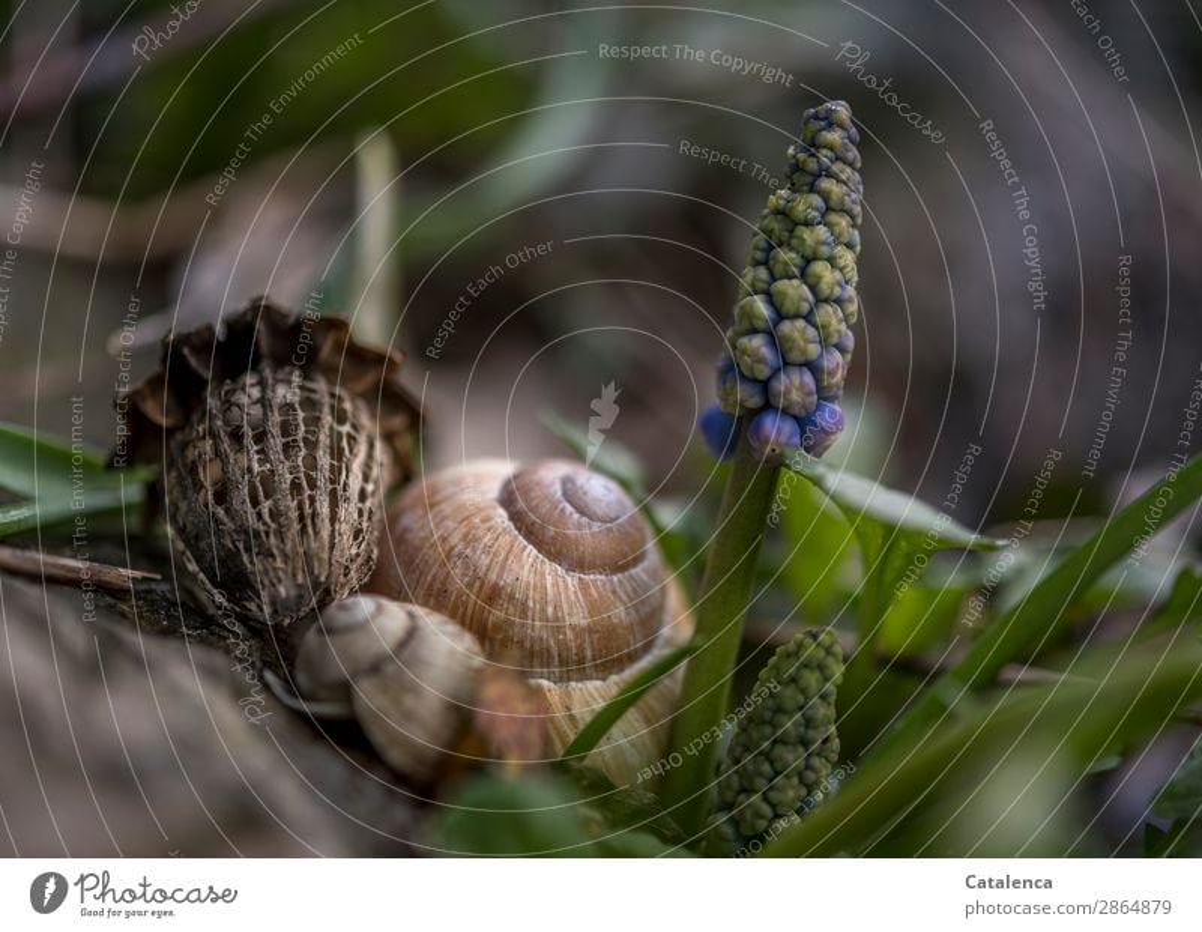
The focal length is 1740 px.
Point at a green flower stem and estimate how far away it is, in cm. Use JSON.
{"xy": [717, 638], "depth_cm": 18.9}
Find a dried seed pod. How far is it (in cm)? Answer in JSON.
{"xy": [274, 456], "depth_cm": 19.0}
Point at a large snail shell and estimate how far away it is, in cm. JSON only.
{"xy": [546, 590], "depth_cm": 19.2}
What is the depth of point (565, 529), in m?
0.195
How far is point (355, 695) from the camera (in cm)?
18.2
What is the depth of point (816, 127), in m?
0.178
